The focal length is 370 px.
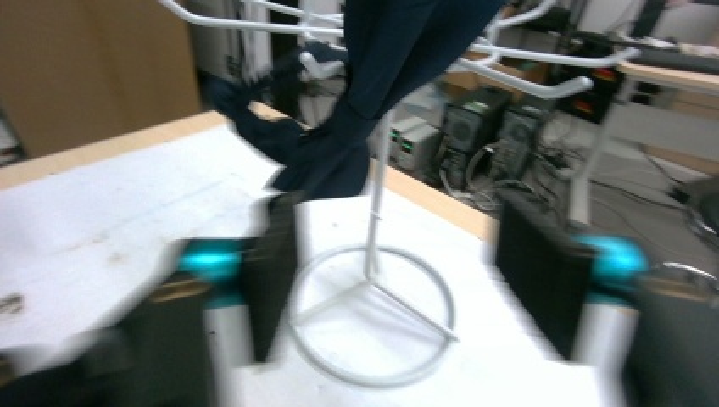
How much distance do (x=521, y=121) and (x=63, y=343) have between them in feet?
5.422

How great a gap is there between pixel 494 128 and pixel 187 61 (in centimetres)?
147.2

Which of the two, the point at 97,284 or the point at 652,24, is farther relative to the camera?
the point at 652,24

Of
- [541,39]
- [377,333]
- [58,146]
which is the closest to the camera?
[377,333]

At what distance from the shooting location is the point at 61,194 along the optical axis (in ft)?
1.277

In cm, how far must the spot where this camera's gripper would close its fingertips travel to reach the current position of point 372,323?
19.8

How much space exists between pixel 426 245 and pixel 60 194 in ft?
1.278

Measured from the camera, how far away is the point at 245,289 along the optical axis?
0.068 meters

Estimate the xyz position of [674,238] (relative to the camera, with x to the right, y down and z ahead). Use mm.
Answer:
(1325, 150, 1539)

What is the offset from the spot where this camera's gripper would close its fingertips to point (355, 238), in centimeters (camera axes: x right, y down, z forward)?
(-1.3, 2.9, 25.6)

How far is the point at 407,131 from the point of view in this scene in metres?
1.719

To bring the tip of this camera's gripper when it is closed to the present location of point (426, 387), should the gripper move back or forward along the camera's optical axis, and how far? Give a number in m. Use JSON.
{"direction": "forward", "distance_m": 0.138}

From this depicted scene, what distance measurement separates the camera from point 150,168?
44.0 centimetres

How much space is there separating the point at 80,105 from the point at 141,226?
1.586m

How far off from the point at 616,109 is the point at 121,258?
175.8 cm

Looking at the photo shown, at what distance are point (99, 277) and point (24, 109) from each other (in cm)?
161.5

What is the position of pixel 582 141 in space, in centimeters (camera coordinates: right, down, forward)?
(131.9, -36.2, 216.5)

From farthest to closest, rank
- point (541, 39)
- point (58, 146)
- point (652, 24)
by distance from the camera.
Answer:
point (541, 39)
point (58, 146)
point (652, 24)

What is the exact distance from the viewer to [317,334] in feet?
0.907

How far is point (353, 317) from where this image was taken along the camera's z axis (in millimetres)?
292

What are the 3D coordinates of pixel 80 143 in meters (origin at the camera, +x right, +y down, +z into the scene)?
(-1.222, -0.261, 1.603)

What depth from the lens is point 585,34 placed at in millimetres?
2371

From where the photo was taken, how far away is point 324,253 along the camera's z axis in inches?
13.58

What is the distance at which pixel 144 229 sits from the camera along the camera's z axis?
35.4 centimetres

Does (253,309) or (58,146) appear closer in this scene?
(253,309)

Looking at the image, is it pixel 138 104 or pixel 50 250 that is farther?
pixel 138 104

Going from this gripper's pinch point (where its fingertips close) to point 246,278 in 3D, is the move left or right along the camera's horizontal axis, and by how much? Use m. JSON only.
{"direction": "left", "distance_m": 0.030}
